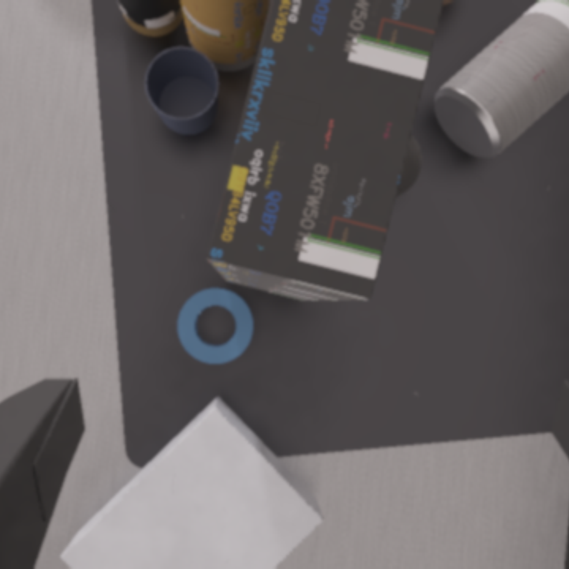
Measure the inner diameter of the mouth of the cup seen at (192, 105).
0.050 m.
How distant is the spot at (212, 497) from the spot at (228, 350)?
0.106 m.
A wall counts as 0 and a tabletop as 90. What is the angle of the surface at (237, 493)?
90 deg.
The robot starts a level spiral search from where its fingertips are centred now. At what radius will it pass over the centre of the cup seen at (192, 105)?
0.185 m.
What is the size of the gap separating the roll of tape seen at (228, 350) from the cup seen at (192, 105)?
0.124 m.
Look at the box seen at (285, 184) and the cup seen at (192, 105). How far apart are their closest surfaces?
0.038 m.
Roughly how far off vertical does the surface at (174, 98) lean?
90 deg.
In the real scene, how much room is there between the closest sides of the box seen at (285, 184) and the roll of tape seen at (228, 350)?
0.007 m.
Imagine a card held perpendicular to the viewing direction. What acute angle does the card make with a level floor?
4 deg.
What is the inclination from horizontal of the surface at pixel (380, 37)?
0 deg.
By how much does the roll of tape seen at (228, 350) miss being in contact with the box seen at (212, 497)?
0.028 m.
